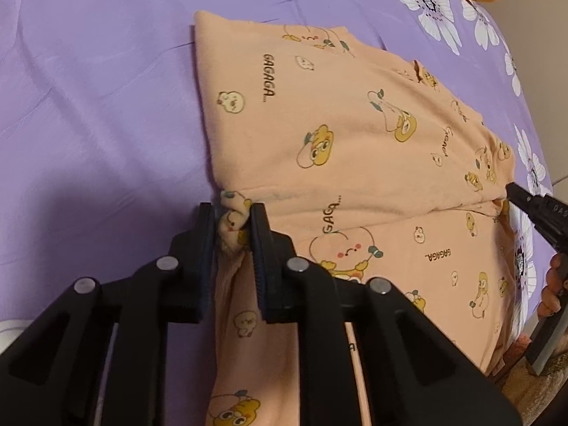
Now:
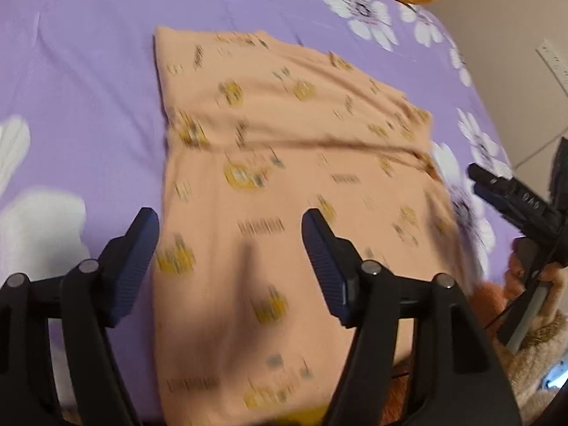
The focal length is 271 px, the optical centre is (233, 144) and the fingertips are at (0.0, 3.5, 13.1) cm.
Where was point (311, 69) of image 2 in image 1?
[403, 86]
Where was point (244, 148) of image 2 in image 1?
[334, 234]
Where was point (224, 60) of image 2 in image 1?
[304, 78]
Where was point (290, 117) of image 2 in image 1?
[394, 177]
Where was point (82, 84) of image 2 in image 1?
[73, 116]
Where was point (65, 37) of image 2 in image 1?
[55, 29]
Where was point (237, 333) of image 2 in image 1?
out of view
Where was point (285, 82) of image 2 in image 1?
[386, 116]
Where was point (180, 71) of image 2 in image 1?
[239, 104]
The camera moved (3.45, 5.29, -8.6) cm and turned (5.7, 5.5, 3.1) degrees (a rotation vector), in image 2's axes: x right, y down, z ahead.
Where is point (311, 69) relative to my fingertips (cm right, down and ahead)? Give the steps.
In image 1: (403, 86)
Lens distortion: too large to triangulate
Depth ~ 29.8 cm
Right of the camera ~ 9.1 cm
Down from the camera ~ -8.8 cm
Offset = (right, down, depth) - fingertips = (9.1, -8.8, 29.8) - (0.0, 3.5, 13.1) = (9.1, -12.3, 16.7) cm
Between the fingers? no
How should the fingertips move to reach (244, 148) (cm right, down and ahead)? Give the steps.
In image 1: (334, 234)
Lens distortion: significant, but it mostly cancels in the depth
Without the rotation = (334, 234) rotated by (-5.7, -5.5, -3.1) degrees = (314, 257)
Shift in y = 257 - 148 = 109 px
Pixels from centre = 257 - 144 = 113 px
Depth = (focal length * move down - pixels from centre * move ahead) / shift = (271 * 5.29 - 113 * (-8.6)) / 109 = (1433.59 - (-971.8)) / 109 = 2405.39 / 109 = 22.1 cm
Right of the camera = (x - centre x) * depth / focal length = (244 - 233) * 22.1 / 271 = 0.9 cm
Down from the camera = (y - centre y) * depth / focal length = (148 - 144) * 22.1 / 271 = 0.3 cm
Offset = (right, down, depth) - fingertips = (0.9, 0.3, 22.1) - (0.0, 3.5, 13.1) = (0.9, -3.2, 9.0) cm
Between the fingers? no
